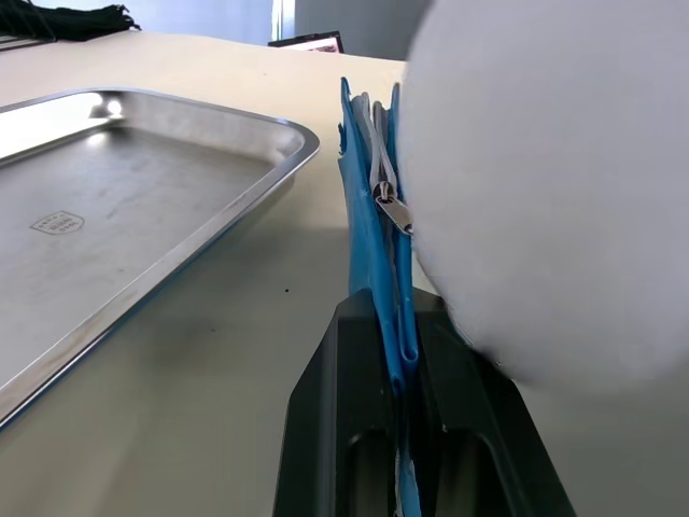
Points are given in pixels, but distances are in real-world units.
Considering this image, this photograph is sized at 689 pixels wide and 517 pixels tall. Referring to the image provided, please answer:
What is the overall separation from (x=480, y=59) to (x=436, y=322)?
1.78 inches

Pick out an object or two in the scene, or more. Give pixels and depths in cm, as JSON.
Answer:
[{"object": "blue surgical instrument pack", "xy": [379, 248], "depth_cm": 8.1}]

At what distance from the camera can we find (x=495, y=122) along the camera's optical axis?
2.79 inches

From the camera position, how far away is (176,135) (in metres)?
0.338

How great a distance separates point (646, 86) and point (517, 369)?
4.6 centimetres

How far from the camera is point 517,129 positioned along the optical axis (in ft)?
0.226

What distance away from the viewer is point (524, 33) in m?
0.068

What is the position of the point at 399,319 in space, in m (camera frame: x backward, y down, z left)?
(-0.070, 0.010, -0.009)

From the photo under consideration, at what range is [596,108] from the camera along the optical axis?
63 mm

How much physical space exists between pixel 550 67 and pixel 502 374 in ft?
0.159

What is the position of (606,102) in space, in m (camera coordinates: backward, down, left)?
(-0.062, -0.023, -0.039)

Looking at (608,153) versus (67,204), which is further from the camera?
(67,204)

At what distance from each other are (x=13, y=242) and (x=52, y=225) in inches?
0.80

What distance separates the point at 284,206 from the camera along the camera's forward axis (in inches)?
10.01

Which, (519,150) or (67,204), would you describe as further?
(67,204)

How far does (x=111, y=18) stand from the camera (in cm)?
63.4

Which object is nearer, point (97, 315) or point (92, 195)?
point (97, 315)

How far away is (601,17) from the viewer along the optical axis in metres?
0.062
